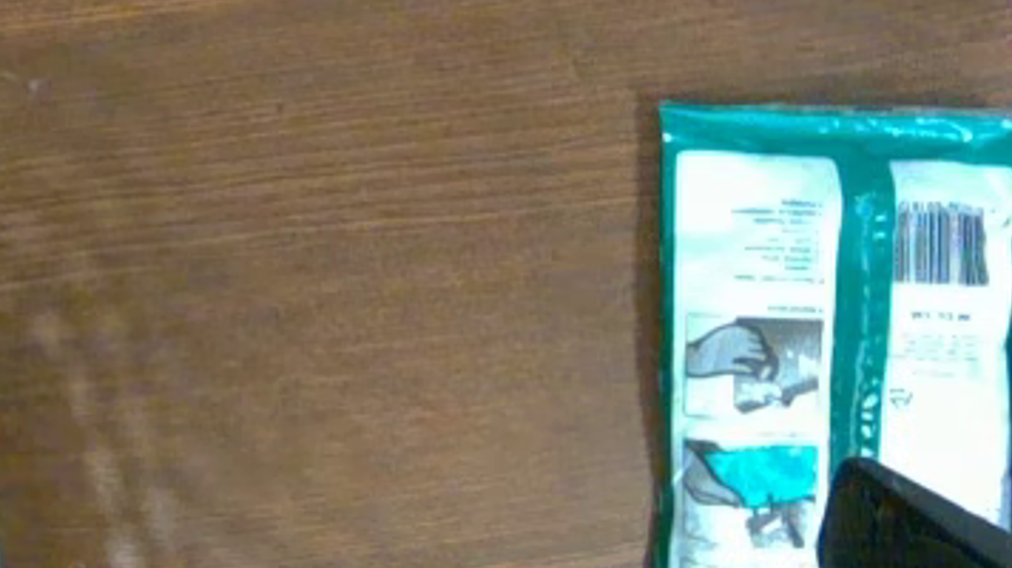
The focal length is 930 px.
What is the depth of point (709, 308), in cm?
34.8
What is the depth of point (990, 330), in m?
0.343
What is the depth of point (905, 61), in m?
0.365
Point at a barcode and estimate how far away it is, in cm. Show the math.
Pixel: (942, 237)
Edge pixels: (897, 241), (985, 245)
Span in the image = √((985 − 897)² + (245 − 241)²) = 88 px
Physical span ≈ 3.3 cm
Distance = focal length × physical span ÷ span in the image = 930 × 3.3 ÷ 88 = 34.9 cm
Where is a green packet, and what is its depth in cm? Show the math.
Pixel: (845, 214)
Edge pixels: (663, 401), (1010, 412)
Span in the image = √((1010 − 663)² + (412 − 401)²) = 347 px
Physical span ≈ 12.8 cm
Distance = focal length × physical span ÷ span in the image = 930 × 12.8 ÷ 347 = 34.3 cm
